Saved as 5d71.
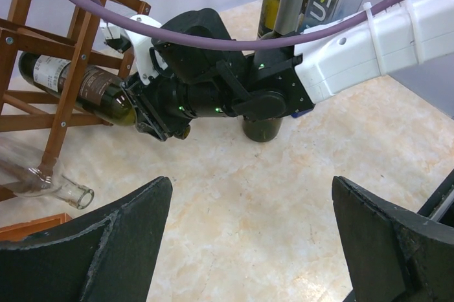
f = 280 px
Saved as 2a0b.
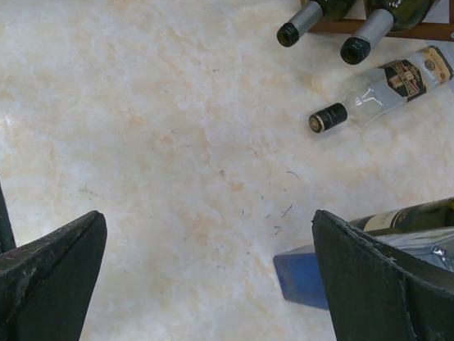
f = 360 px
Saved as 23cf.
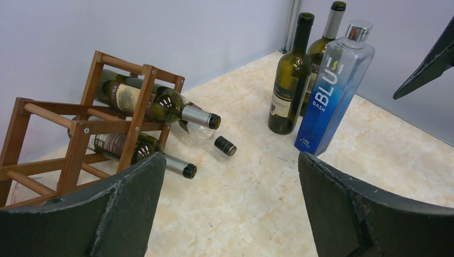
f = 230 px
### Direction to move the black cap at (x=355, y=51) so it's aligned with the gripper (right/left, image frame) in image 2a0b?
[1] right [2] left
2

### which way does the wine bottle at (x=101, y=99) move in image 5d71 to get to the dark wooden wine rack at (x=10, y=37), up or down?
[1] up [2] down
1

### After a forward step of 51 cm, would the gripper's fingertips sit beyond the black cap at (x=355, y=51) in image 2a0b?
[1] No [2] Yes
2

